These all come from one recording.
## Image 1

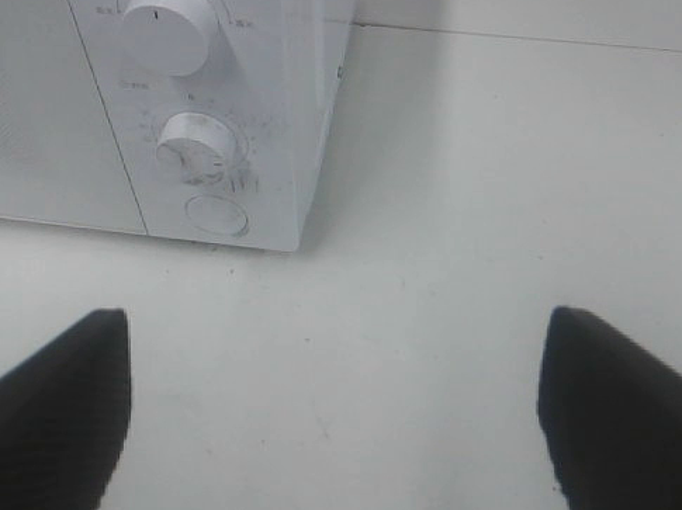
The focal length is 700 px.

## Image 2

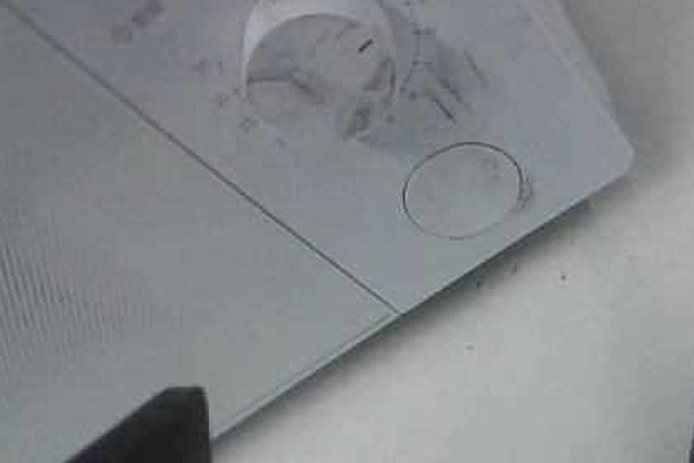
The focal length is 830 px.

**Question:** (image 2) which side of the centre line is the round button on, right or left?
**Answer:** right

